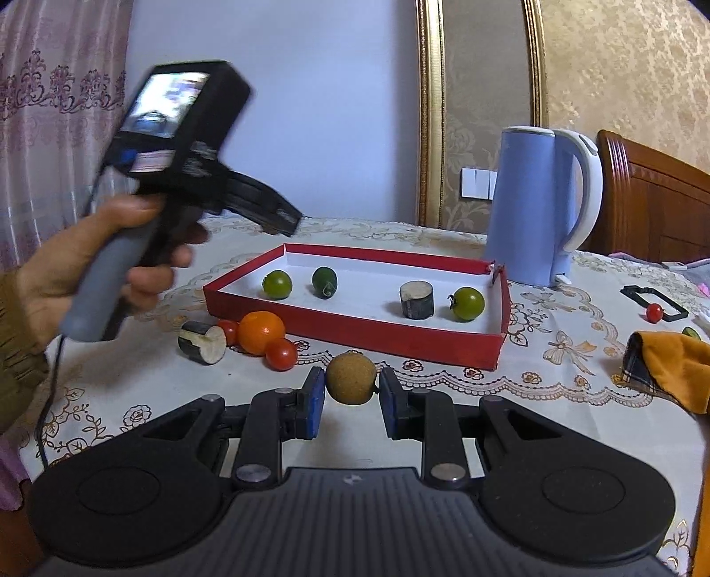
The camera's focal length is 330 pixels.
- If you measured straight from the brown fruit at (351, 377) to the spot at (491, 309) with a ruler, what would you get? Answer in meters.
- 0.281 meters
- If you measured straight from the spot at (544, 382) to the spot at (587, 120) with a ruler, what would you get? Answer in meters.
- 1.079 meters
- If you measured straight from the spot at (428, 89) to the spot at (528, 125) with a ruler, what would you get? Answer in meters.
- 0.328 meters
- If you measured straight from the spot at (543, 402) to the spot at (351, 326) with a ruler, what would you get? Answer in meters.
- 0.176 meters
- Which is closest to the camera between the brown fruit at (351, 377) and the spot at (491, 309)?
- the brown fruit at (351, 377)
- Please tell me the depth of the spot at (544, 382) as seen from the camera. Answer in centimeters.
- 24.2 centimeters
